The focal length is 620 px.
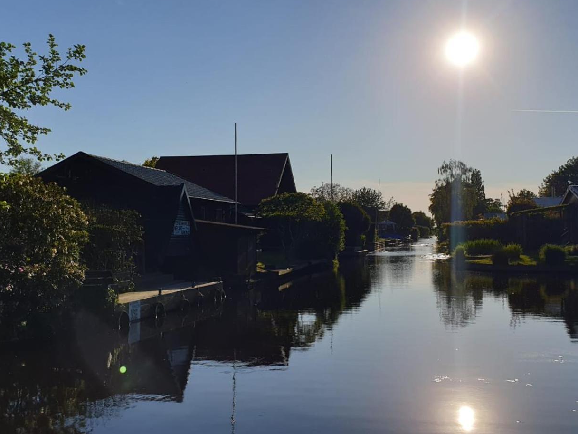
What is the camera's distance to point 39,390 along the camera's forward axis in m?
14.7

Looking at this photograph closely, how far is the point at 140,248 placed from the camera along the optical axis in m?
31.9

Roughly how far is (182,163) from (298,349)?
50.6 m

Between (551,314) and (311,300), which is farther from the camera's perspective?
(311,300)

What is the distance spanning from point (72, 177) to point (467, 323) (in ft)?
76.6

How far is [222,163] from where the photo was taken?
6640 cm

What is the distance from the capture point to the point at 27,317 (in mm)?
20359

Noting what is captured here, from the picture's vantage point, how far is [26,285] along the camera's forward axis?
1963 centimetres

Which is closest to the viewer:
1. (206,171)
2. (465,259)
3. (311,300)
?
(311,300)

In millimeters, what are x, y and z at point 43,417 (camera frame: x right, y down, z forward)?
(-4913, 4013, 12621)

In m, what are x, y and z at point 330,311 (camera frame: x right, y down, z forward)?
(1.86, 4.18, 27.52)

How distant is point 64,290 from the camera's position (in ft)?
69.5

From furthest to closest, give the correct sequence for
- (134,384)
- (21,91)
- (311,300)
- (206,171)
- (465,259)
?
(206,171) > (465,259) > (311,300) > (134,384) > (21,91)

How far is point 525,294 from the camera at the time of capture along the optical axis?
31.4 meters

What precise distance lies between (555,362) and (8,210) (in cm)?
1637

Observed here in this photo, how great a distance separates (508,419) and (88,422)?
812cm

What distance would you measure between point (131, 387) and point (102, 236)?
40.4 ft

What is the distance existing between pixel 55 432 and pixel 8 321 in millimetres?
9078

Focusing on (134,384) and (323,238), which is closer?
(134,384)

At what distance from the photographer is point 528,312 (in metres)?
25.5

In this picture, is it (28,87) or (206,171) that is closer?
(28,87)

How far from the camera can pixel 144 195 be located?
34.2 m

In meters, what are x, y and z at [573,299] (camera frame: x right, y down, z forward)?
(13.54, 3.91, 29.08)
